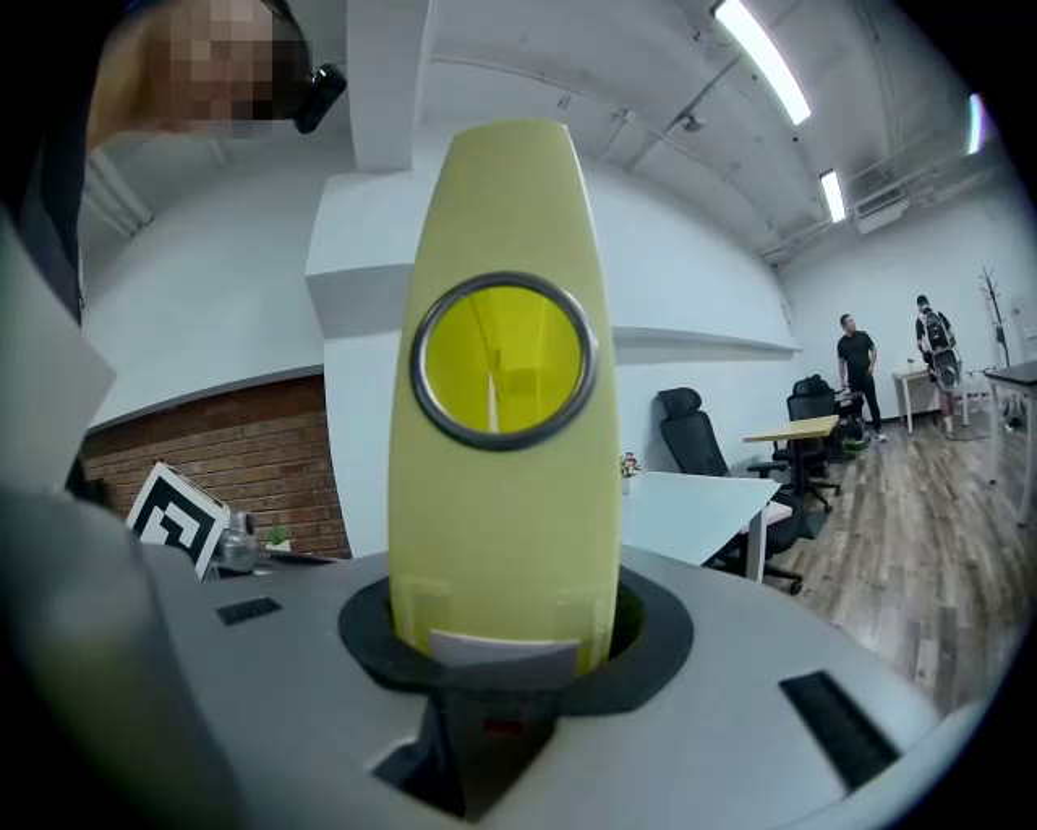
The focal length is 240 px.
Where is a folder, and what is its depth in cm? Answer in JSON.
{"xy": [503, 535], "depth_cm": 5.7}
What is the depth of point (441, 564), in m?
0.056
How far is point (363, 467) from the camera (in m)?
0.656
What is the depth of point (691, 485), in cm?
82.4
